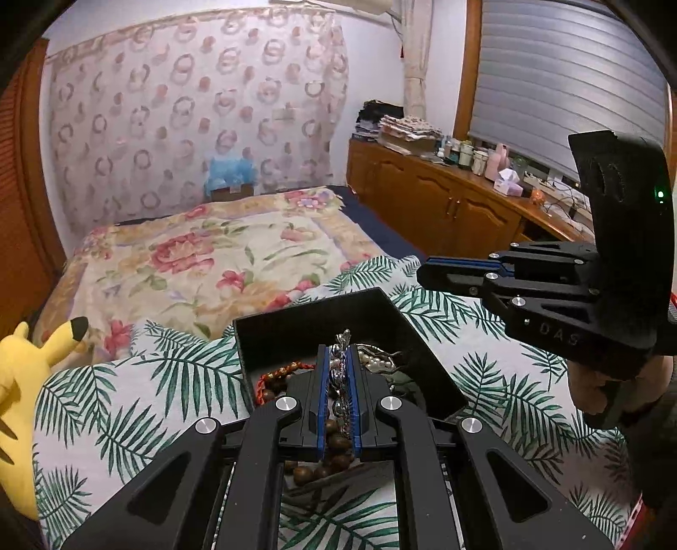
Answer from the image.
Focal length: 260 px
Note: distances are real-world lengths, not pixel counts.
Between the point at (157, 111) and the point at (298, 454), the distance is 78.6 inches.
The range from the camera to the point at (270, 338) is 7.9 inches.
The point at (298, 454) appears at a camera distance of 2.6 inches.
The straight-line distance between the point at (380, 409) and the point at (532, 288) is 3.9 inches.
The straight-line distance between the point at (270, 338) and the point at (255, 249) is 29.6 inches.
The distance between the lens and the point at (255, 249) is 35.1 inches.
